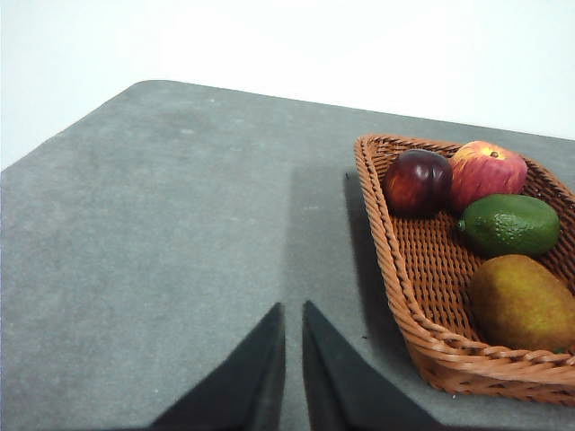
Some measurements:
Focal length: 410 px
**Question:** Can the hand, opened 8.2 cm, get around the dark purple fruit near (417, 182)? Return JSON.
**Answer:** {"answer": true}

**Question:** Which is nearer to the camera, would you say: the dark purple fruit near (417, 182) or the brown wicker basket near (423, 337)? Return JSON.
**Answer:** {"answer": "brown wicker basket"}

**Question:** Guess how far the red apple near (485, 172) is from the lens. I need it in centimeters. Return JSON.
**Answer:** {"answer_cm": 36.8}

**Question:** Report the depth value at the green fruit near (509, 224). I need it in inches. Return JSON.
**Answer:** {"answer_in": 13.0}

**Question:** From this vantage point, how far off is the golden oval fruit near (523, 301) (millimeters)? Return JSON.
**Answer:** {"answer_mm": 248}

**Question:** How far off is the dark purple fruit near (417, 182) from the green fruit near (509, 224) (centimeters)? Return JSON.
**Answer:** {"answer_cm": 8.1}

